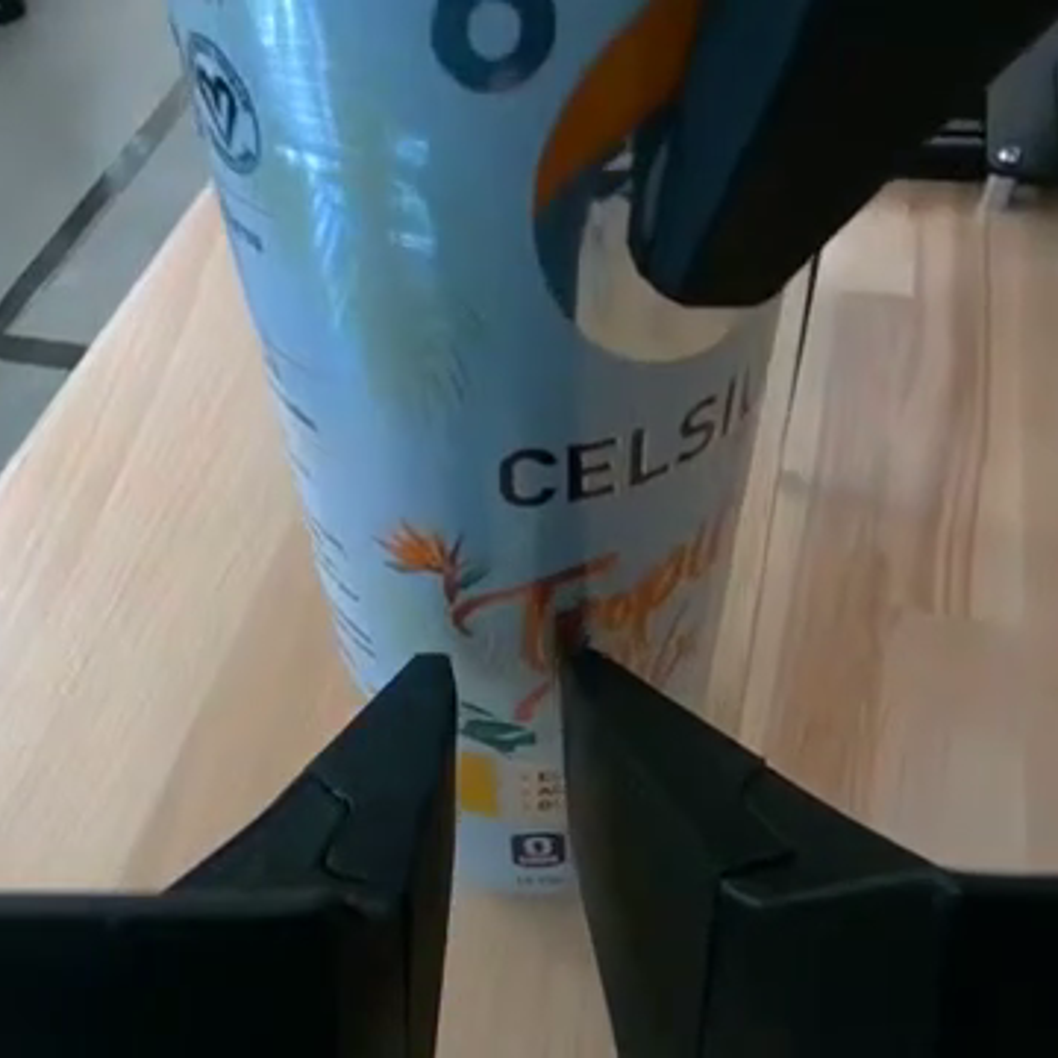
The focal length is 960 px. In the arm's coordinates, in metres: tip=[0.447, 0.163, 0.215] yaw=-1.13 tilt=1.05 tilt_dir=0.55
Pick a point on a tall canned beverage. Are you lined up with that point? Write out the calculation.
Tall canned beverage: at (445, 351)
Spot straight below the gripper: (562, 908)
Offset right in the image ≈ 0.001 m
Offset up in the image ≈ 0.011 m
Image right, in the arm's axes = (cos(yaw), sin(yaw)) = (cos(-1.13), sin(-1.13)) = (0.427, -0.904)
Image up, in the arm's axes = (-sin(yaw), cos(yaw)) = (0.904, 0.427)
Move = offset right × image right + offset up × image up = 0.001 × (0.427, -0.904) + 0.011 × (0.904, 0.427) = (0.010, 0.004) m
Target = tip + move = (0.447, 0.163) + (0.010, 0.004) = (0.457, 0.167) m
Distance to move = √(0.010² + 0.004²) = 0.011 m
Lined up (within 0.02 m)? 0.011 < 0.02, so yes
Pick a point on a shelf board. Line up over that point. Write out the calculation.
Shelf board: at (63, 648)
Spot straight below the gripper: (562, 908)
Offset right in the image ≈ -0.108 m
Offset up in the image ≈ 0.065 m
Image right, in the arm's axes = (cos(yaw), sin(yaw)) = (cos(-1.13), sin(-1.13)) = (0.427, -0.904)
Image up, in the arm's axes = (-sin(yaw), cos(yaw)) = (0.904, 0.427)
Move = offset right × image right + offset up × image up = -0.108 × (0.427, -0.904) + 0.065 × (0.904, 0.427) = (0.013, 0.125) m
Target = tip + move = (0.447, 0.163) + (0.013, 0.125) = (0.460, 0.288) m
Distance to move = √(0.013² + 0.125²) = 0.126 m
Lined up already (within 0.02 m)? 0.126 ≥ 0.02, so no
